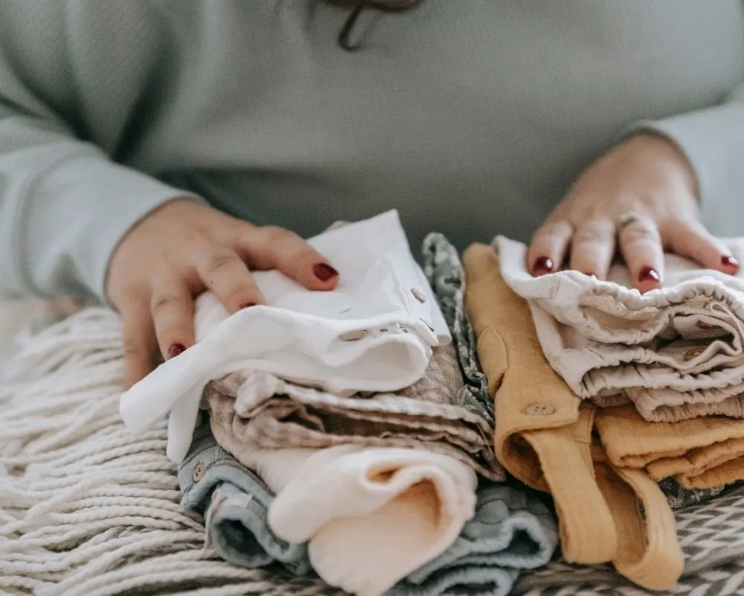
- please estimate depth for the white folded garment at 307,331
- approximately 51.8 cm
